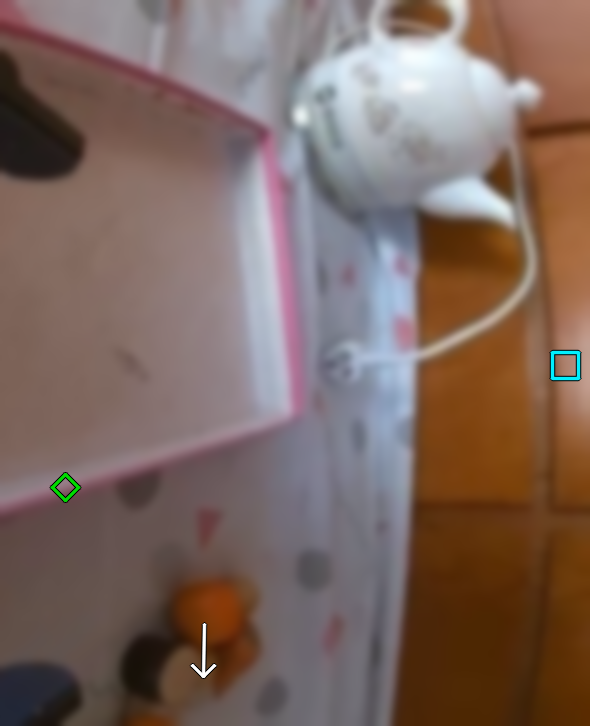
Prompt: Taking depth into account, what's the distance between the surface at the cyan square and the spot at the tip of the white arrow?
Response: 40.1 cm

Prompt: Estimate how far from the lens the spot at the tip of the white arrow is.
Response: 27.7 cm

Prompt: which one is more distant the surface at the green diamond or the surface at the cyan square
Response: The surface at the cyan square

